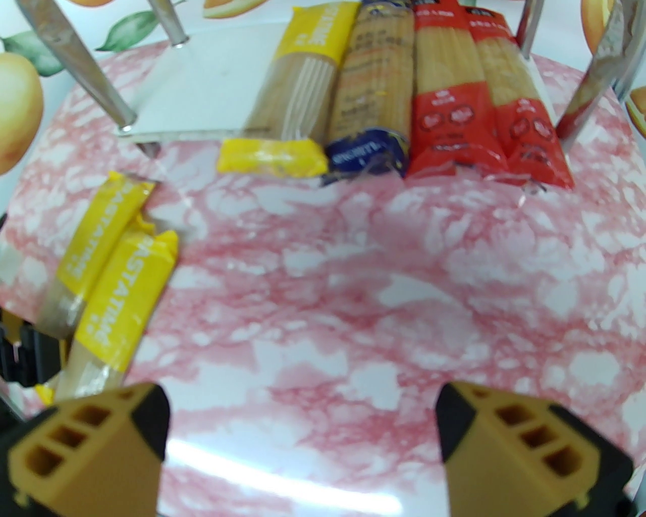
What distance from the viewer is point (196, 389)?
0.920ft

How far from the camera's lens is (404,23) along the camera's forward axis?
10.71 inches

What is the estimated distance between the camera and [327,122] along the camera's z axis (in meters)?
0.254

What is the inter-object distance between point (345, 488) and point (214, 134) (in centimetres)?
34.9

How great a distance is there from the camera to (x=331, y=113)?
0.844 ft

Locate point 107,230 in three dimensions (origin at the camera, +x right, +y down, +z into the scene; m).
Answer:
(-0.219, -0.015, 0.332)

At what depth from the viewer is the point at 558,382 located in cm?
22.1

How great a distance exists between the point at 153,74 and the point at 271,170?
27.2 cm

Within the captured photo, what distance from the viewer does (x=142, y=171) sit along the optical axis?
39.2cm

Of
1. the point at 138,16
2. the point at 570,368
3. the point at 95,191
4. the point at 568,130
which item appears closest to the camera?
the point at 568,130

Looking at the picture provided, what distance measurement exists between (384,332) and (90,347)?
290mm

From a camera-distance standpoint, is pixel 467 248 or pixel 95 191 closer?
pixel 467 248

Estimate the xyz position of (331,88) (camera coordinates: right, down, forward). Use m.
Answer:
(0.024, -0.133, 0.264)

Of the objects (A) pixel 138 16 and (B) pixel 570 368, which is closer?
(B) pixel 570 368

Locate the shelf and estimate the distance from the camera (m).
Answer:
[201,100], 0.328 m

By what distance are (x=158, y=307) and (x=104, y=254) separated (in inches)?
3.63

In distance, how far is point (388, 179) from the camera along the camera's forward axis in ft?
1.075

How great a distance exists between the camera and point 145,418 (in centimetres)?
7.7
